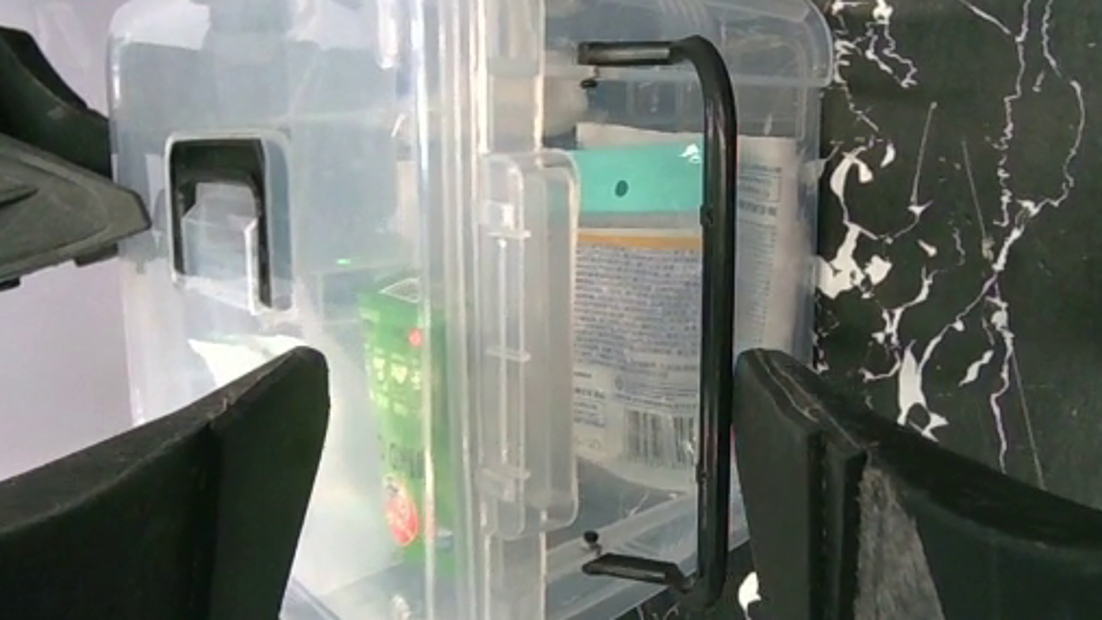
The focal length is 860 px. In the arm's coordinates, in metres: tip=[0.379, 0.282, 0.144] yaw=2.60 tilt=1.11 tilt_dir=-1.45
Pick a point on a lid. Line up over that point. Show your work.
Lid: at (324, 94)
Where the gripper would land: (578, 355)
Offset right in the picture ≈ -0.055 m
Offset up in the picture ≈ 0.050 m
Picture right, in the arm's axes = (cos(yaw), sin(yaw)) = (cos(2.60), sin(2.60)) = (-0.857, 0.516)
Picture up, in the arm's axes = (-sin(yaw), cos(yaw)) = (-0.516, -0.857)
Move = offset right * picture right + offset up * picture up = -0.055 * (-0.857, 0.516) + 0.050 * (-0.516, -0.857) = (0.021, -0.071) m
Goal = tip + move = (0.379, 0.282) + (0.021, -0.071) = (0.400, 0.211) m
Length of the move = sqrt(0.021^2 + (-0.071)^2) = 0.074 m
Lined up already (within 0.02 m)? 0.074 >= 0.02, so no
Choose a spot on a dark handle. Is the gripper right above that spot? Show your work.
Dark handle: at (692, 51)
Where the gripper would land: (578, 355)
Offset right in the picture ≈ 0.010 m
Offset up in the picture ≈ 0.055 m
Picture right, in the arm's axes = (cos(yaw), sin(yaw)) = (cos(2.60), sin(2.60)) = (-0.857, 0.516)
Picture up, in the arm's axes = (-sin(yaw), cos(yaw)) = (-0.516, -0.857)
Move = offset right * picture right + offset up * picture up = 0.010 * (-0.857, 0.516) + 0.055 * (-0.516, -0.857) = (-0.037, -0.042) m
Goal = tip + move = (0.379, 0.282) + (-0.037, -0.042) = (0.342, 0.240) m
Length of the move = sqrt((-0.037)^2 + (-0.042)^2) = 0.056 m
Lined up (within 0.02 m)? 0.056 >= 0.02, so no
